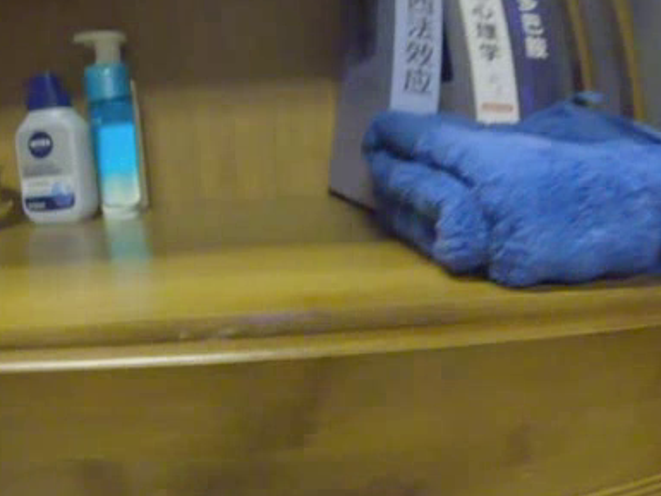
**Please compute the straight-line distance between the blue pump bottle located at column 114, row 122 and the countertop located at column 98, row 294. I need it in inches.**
approx. 10.7 inches

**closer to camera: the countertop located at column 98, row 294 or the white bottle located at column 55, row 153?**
the countertop

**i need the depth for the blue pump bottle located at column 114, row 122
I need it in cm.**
approx. 41.7 centimeters

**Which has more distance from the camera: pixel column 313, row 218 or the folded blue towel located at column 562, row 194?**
pixel column 313, row 218

